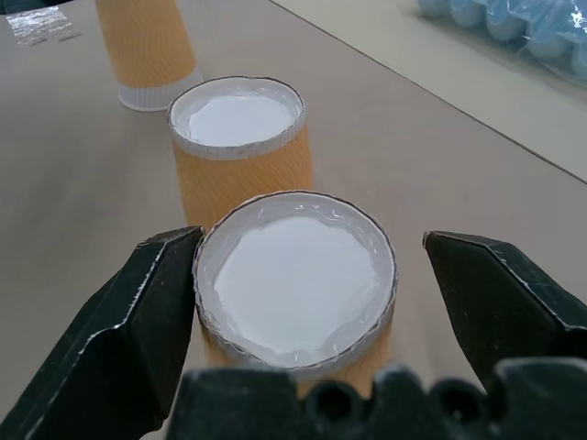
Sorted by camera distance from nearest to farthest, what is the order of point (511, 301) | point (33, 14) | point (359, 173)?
point (511, 301), point (359, 173), point (33, 14)

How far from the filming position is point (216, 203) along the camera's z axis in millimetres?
157

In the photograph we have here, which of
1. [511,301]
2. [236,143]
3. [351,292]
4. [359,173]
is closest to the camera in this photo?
[511,301]

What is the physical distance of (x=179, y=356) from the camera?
7.5 cm

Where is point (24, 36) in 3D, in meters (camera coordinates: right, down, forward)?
(-0.299, -0.207, 0.408)

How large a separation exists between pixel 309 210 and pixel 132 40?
24.1cm

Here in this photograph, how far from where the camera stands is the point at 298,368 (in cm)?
6.8

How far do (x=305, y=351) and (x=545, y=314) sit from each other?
0.04 meters

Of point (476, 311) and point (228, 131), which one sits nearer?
point (476, 311)

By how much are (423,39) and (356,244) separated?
1.212ft

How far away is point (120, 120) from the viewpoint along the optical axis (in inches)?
11.29

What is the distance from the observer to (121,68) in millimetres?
281

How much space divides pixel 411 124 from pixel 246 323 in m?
0.24

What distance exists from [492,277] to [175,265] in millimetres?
65

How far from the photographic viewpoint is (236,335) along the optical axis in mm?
80

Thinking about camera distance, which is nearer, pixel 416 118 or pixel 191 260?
pixel 191 260

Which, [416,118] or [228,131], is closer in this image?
[228,131]

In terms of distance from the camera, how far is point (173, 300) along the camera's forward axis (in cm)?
7.4

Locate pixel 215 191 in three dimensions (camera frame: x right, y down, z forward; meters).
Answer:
(-0.030, -0.011, 0.152)

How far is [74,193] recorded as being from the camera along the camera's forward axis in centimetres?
22.9

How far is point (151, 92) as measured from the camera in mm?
291

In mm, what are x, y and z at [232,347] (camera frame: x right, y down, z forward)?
(-12, 28, 76)

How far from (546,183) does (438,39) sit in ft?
0.76
